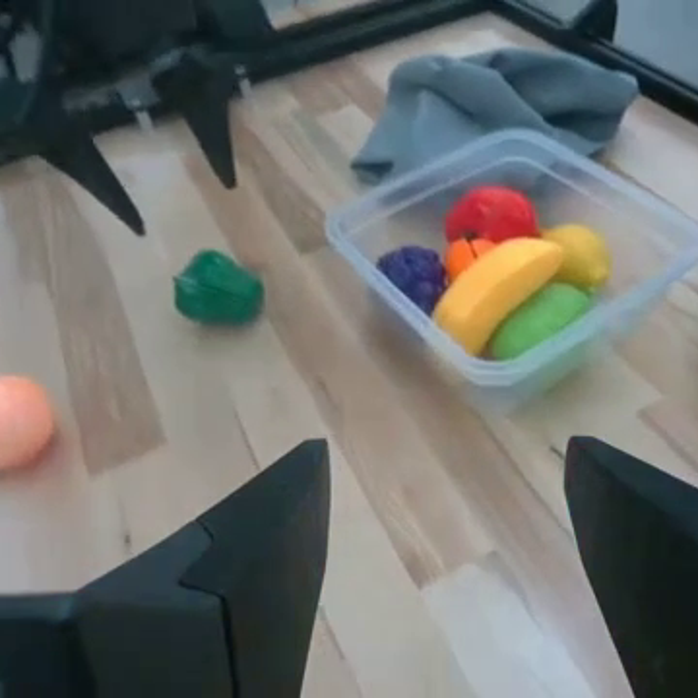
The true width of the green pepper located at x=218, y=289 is 55 mm.
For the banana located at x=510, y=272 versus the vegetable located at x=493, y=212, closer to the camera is the banana.
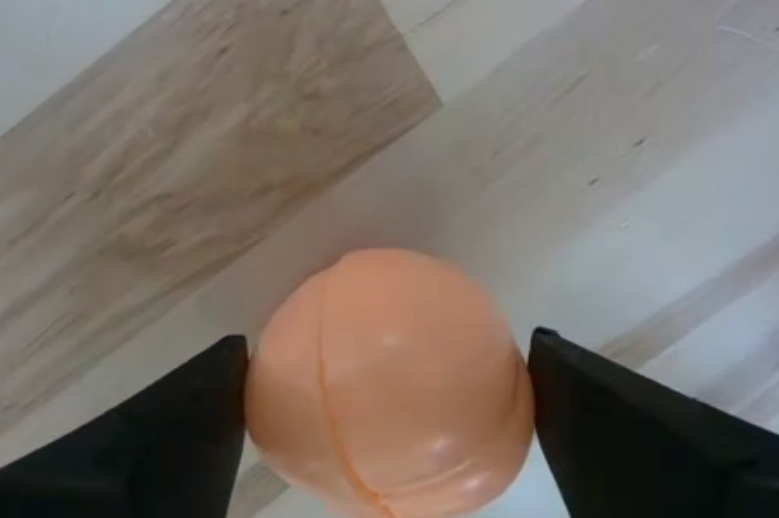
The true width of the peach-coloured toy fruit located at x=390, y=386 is 50 mm.
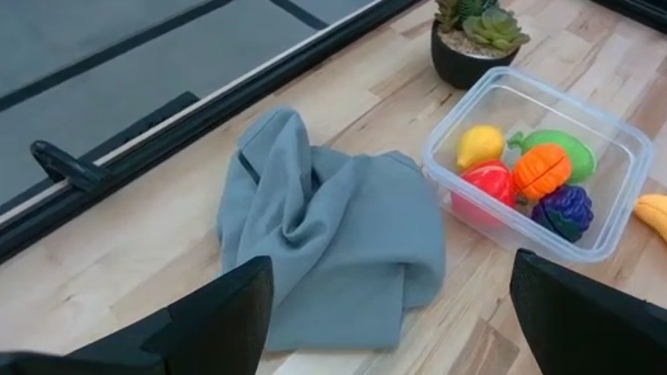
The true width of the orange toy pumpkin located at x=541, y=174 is 39 mm.
